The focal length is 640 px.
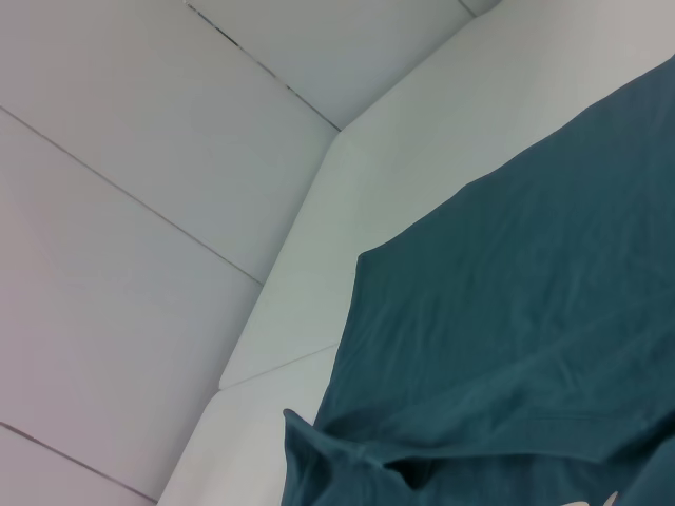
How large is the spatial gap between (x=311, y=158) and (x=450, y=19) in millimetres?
369

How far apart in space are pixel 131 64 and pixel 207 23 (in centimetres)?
17.2

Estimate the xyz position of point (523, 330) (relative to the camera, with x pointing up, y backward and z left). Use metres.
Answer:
(-0.055, -0.466, -0.131)

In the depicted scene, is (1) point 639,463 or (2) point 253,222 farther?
(2) point 253,222

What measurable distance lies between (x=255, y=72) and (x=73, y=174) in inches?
16.27

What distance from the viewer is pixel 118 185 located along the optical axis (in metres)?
1.003

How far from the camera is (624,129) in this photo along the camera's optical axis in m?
0.514

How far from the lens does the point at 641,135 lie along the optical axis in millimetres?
491

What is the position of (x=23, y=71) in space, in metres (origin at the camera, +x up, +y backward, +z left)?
(0.273, -0.953, 0.473)

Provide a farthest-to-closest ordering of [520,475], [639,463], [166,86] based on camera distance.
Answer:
1. [166,86]
2. [520,475]
3. [639,463]

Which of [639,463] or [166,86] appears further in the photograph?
[166,86]

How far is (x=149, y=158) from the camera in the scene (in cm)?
104.5

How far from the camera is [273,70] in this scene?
3.920 ft

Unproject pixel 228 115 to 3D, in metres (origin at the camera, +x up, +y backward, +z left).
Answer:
(0.251, -1.149, 0.207)

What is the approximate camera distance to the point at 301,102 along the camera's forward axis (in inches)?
49.12

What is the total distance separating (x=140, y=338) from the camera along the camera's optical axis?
3.151ft

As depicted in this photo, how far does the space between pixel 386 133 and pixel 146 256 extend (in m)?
0.431

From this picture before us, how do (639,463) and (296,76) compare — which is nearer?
(639,463)

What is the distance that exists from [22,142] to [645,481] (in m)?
0.908

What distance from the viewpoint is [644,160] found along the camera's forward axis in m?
0.471

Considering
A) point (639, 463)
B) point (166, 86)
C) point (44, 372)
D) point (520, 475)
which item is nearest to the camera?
point (639, 463)

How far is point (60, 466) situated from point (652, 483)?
0.766 metres

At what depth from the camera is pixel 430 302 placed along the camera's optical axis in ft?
1.967
